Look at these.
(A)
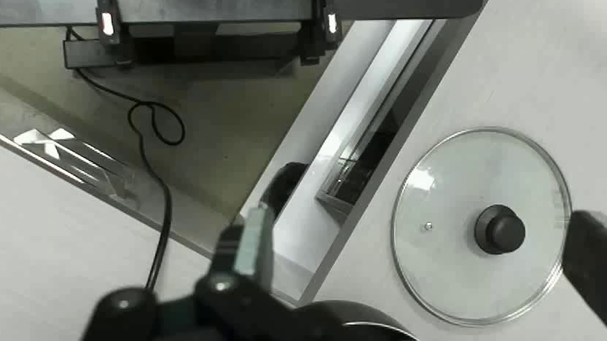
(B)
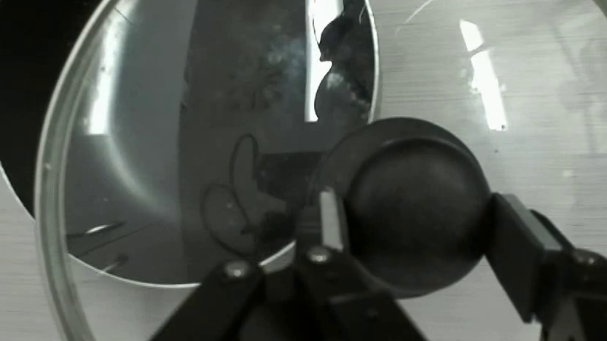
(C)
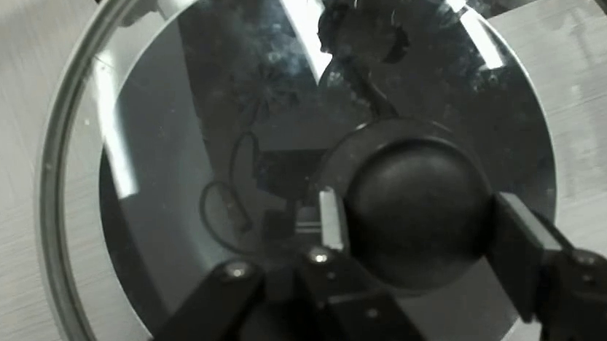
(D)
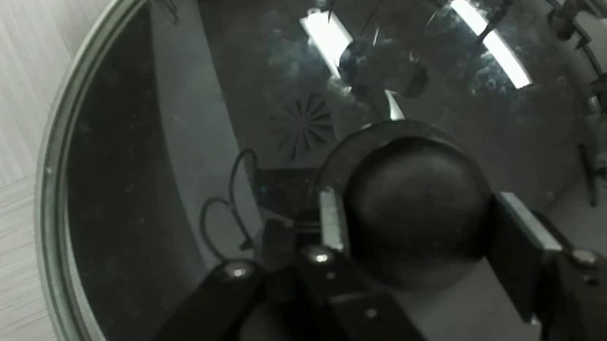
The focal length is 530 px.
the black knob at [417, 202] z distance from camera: 15.7 cm
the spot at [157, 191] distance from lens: 20.7 cm
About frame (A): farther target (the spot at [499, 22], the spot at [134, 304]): The spot at [499, 22]
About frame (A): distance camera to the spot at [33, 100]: 145.6 cm
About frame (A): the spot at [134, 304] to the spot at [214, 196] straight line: 149.0 cm
